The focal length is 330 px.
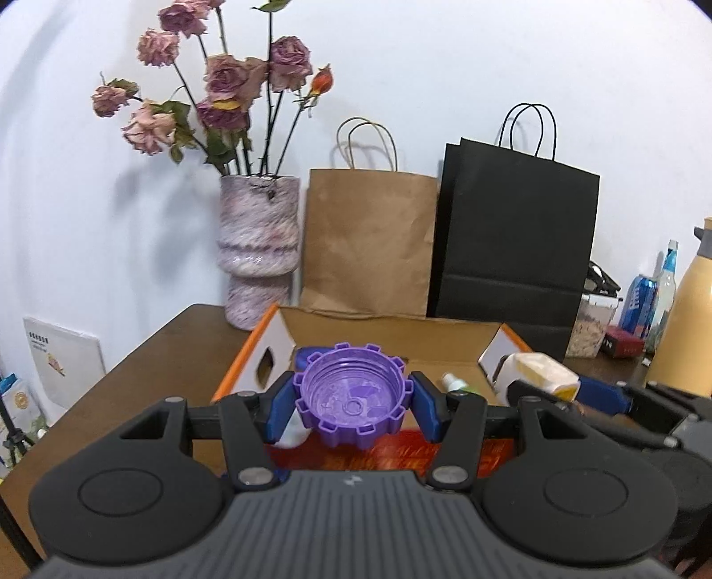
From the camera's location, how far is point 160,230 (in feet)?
1.90

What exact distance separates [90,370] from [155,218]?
1.679 feet

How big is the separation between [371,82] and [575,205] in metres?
0.39

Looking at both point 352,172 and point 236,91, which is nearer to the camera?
point 236,91

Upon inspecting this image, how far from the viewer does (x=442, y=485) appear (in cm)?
5.7

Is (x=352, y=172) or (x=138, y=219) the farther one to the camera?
(x=138, y=219)

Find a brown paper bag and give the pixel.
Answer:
[370, 242]

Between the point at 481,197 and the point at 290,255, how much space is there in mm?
293

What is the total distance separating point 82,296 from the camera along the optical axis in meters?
0.64

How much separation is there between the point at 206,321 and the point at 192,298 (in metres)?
0.13

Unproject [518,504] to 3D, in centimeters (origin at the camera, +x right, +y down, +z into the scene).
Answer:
(3.0, 3.8, 4.7)

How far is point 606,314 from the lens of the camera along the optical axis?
0.47 meters

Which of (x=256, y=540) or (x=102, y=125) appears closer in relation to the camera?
(x=256, y=540)

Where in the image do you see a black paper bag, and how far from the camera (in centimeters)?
(512, 240), 44.5 centimeters

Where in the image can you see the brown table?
(146, 370)

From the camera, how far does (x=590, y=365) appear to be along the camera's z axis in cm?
47.8

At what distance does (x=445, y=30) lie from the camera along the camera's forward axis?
1.418 ft

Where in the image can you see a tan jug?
(685, 321)

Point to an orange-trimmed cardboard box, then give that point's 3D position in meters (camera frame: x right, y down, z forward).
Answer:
(400,332), at (0.063, 0.048, 0.452)

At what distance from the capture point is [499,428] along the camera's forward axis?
0.318 ft

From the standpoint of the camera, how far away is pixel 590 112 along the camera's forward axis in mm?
456

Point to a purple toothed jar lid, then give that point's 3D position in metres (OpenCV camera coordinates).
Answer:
(353,397), at (0.000, 0.045, 0.146)

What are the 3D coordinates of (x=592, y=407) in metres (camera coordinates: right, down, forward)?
(0.147, 0.068, 0.158)
